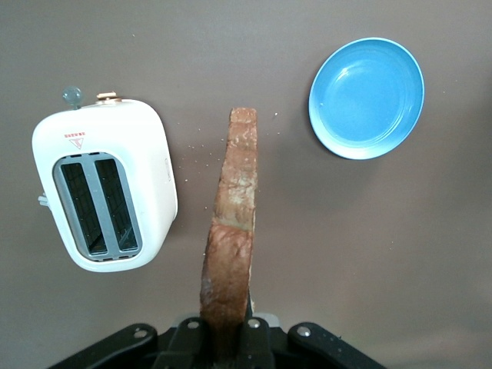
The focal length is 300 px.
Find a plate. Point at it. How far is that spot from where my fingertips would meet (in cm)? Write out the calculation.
Where the fingertips would meet: pixel (229, 300), depth ≈ 16.4 cm
Plate: pixel (366, 96), depth ≈ 51.2 cm
Ahead = object depth - fingertip depth = 51.2 - 16.4 = 34.8 cm
Right of the fingertips ≈ 21.3 cm
Down from the fingertips ≈ -22.0 cm
Total distance = √(ahead² + right² + down²) = √(34.8² + 21.3² + (-22.0)²) = 46.4 cm
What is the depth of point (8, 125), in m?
0.489
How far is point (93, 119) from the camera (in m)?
0.344
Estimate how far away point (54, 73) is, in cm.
46.9
